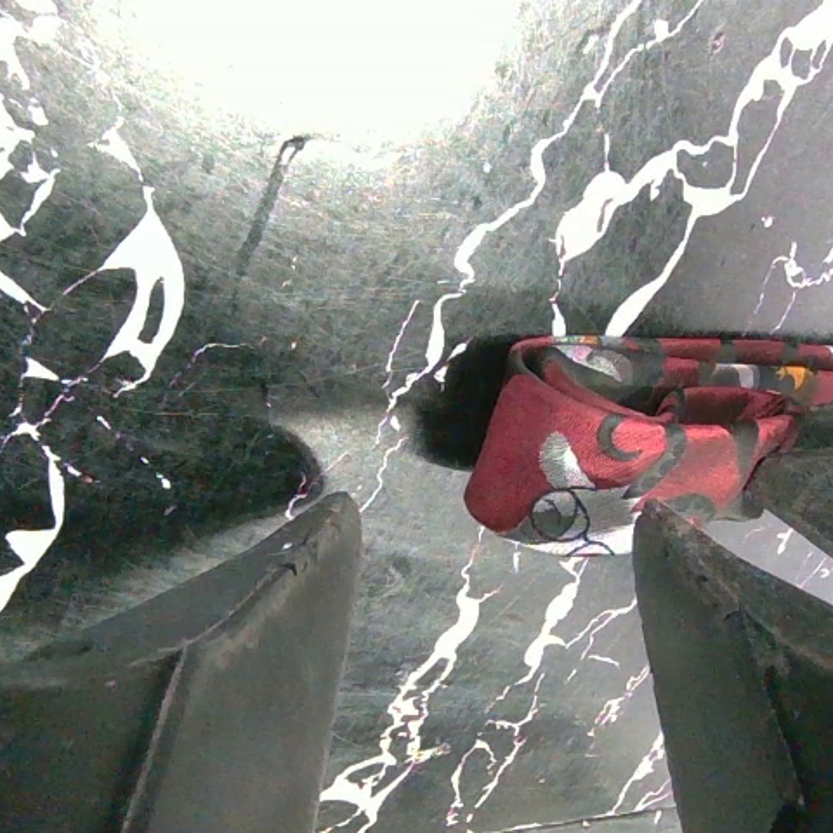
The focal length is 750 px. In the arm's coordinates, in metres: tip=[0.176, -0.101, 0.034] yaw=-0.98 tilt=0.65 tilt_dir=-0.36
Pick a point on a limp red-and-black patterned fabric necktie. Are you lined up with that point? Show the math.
Limp red-and-black patterned fabric necktie: at (634, 420)
Where the gripper would land if lowered straight down: (493, 512)
Offset right in the image ≈ 0.026 m
Offset up in the image ≈ 0.019 m
Image right, in the arm's axes = (cos(yaw), sin(yaw)) = (cos(-0.98), sin(-0.98)) = (0.557, -0.830)
Image up, in the arm's axes = (-sin(yaw), cos(yaw)) = (0.830, 0.557)
Move = offset right × image right + offset up × image up = 0.026 × (0.557, -0.830) + 0.019 × (0.830, 0.557) = (0.030, -0.011) m
New position = tip + move = (0.176, -0.101) + (0.030, -0.011) = (0.206, -0.112) m
Length of the move = √(0.030² + (-0.011)²) = 0.032 m
Lined up (within 0.02 m)? 0.032 ≥ 0.02, so no
